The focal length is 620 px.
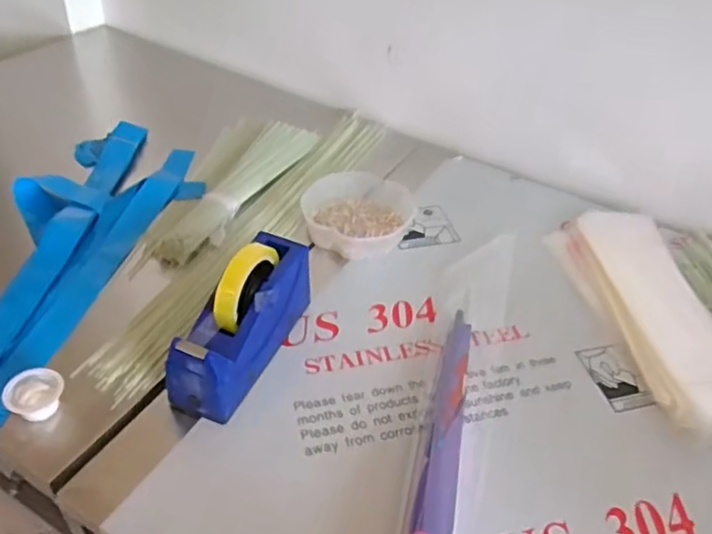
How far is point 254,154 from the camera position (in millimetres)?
976

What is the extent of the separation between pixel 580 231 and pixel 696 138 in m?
0.23

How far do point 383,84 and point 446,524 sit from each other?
760mm

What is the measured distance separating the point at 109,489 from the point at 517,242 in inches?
23.51

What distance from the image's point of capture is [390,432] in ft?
2.12

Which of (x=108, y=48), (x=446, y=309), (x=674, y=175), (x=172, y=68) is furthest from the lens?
(x=172, y=68)

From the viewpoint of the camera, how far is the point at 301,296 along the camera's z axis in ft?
2.41

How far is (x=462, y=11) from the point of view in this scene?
3.313 feet

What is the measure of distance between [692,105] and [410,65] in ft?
1.45

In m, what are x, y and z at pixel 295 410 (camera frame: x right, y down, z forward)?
(-0.064, 0.152, 0.659)

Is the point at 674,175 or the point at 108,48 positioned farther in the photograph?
the point at 108,48

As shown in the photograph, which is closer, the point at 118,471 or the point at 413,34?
the point at 118,471

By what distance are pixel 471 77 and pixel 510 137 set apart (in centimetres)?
11.9

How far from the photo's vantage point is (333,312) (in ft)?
2.52

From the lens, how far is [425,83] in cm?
105.7

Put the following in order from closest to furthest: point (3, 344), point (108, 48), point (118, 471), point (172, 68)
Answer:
point (118, 471) < point (3, 344) < point (108, 48) < point (172, 68)

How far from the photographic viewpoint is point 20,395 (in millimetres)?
609

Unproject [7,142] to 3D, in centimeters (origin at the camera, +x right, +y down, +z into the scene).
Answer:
(-75.9, -27.2, 136.0)

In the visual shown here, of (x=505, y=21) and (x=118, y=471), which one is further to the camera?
(x=505, y=21)

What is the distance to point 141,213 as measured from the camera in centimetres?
87.8

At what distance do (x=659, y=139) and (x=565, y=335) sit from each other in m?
0.40

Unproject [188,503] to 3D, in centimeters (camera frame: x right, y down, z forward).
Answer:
(-15.8, 22.2, 58.5)

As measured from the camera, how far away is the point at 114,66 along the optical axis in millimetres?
1384
